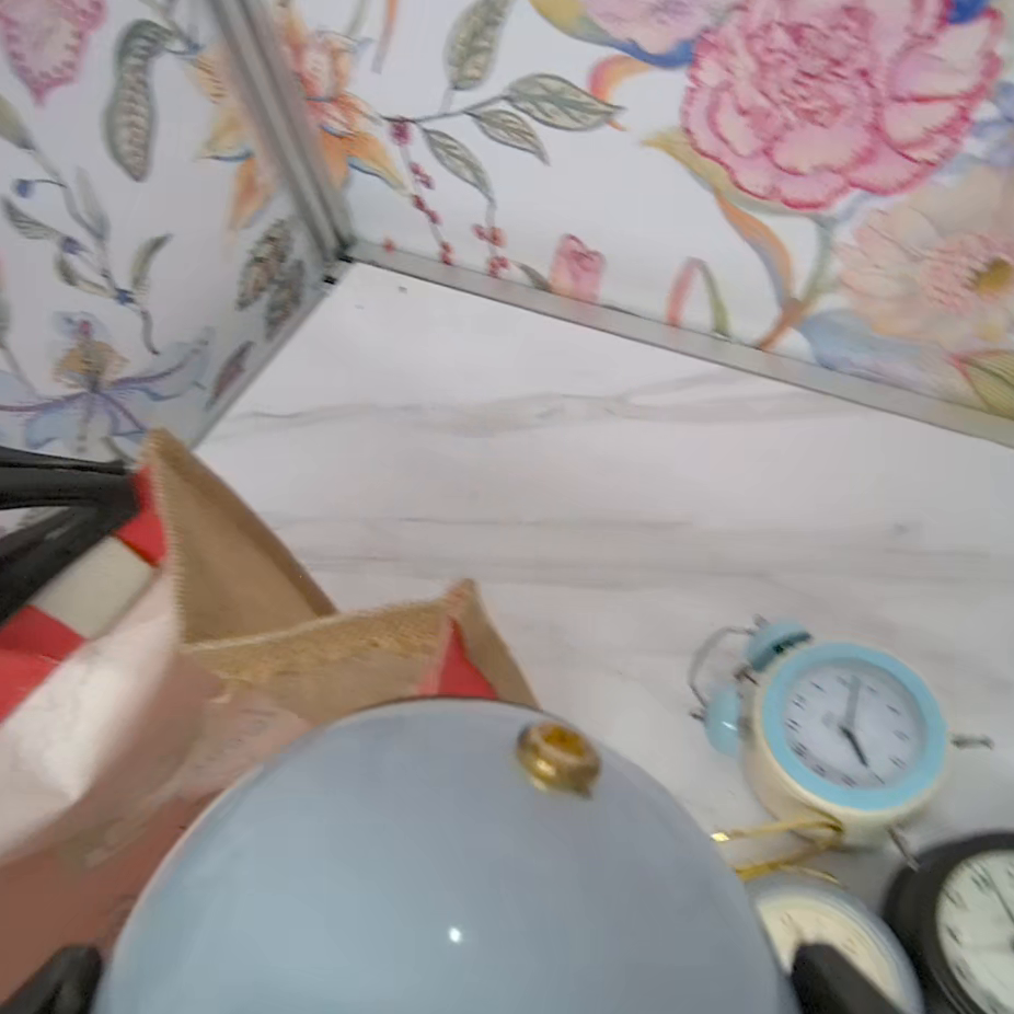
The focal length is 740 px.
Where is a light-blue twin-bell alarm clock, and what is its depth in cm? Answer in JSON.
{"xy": [832, 721], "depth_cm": 34.4}
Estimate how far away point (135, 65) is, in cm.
55.6
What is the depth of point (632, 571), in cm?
46.1
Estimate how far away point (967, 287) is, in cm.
42.3
